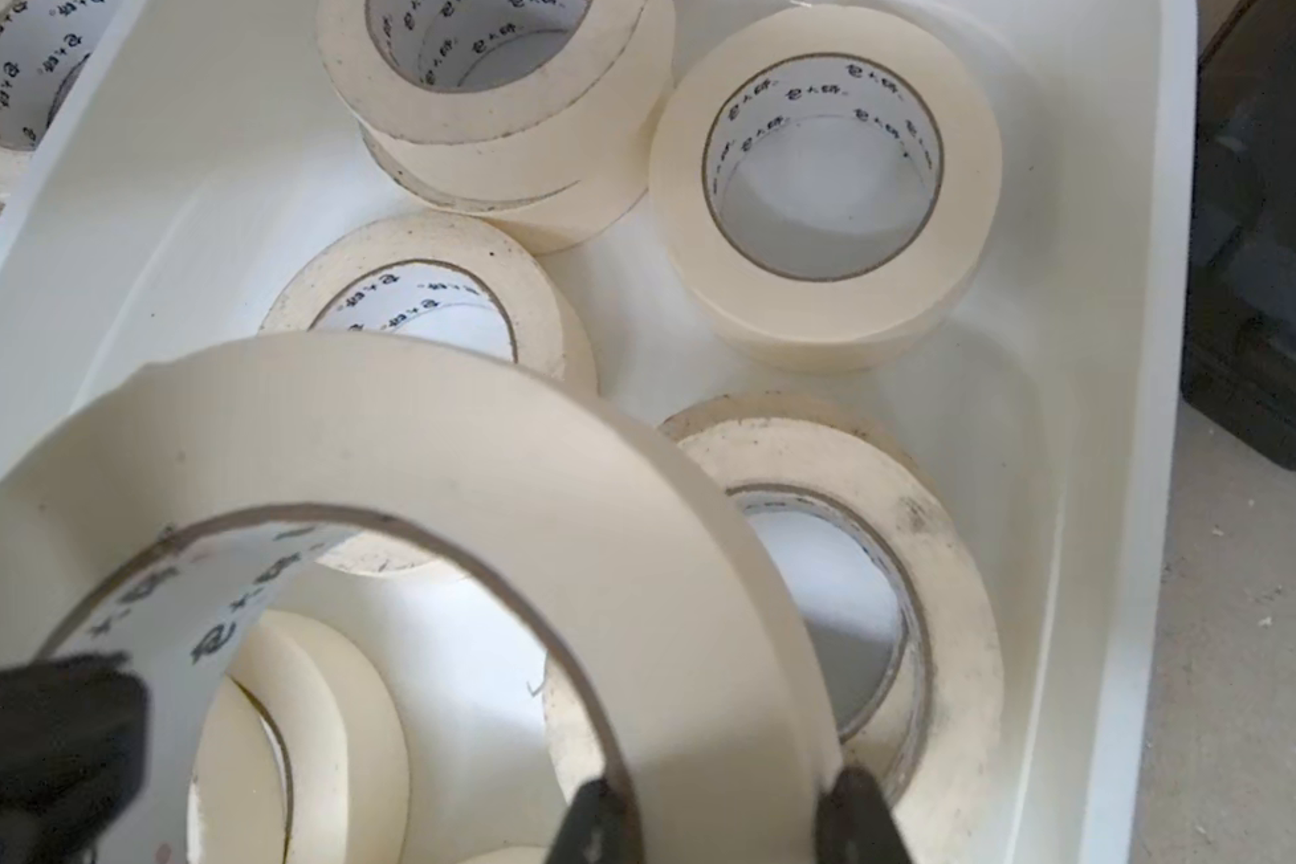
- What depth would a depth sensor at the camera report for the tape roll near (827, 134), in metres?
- 0.34 metres
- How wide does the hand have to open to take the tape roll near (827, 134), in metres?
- 0.12 metres
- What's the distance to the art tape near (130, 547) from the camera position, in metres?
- 0.10 metres
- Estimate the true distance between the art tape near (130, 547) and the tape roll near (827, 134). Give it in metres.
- 0.28 metres
